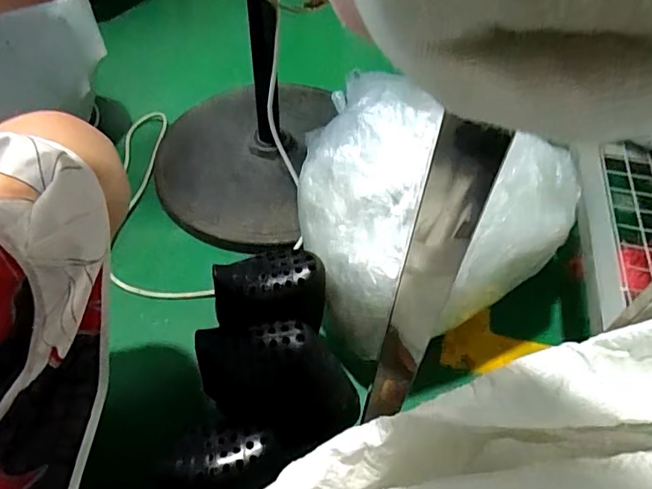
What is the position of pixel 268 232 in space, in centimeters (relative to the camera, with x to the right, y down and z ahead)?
(-8.9, -1.8, 76.7)

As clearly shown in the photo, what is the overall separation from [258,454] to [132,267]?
386mm

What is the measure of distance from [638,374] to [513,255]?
31.7 cm

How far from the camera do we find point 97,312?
0.398 meters

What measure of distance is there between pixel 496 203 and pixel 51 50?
670 millimetres

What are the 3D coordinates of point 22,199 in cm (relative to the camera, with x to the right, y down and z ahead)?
(-21.4, -3.2, 34.0)

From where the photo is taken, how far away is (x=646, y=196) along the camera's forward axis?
2.114 feet

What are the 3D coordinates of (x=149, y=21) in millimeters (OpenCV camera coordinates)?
(-379, -481, 1063)

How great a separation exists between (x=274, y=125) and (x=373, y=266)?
37.8 cm

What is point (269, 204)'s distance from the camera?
2.565ft

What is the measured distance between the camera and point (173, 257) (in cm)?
76.4

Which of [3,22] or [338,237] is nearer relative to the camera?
[338,237]

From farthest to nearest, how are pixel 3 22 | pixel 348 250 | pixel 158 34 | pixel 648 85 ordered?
pixel 158 34 > pixel 3 22 > pixel 348 250 > pixel 648 85

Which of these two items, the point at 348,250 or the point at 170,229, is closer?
the point at 348,250

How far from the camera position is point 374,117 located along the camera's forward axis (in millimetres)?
583

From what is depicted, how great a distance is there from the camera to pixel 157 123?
94.0 cm

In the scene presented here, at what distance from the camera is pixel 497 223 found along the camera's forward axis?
54.9 centimetres

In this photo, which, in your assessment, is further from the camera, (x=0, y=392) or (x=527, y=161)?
(x=527, y=161)

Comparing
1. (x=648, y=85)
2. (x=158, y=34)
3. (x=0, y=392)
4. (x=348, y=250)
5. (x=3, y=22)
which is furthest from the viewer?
(x=158, y=34)

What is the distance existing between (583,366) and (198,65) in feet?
3.294

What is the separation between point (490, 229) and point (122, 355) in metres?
0.479

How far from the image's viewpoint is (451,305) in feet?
1.882

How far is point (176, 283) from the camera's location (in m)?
0.733
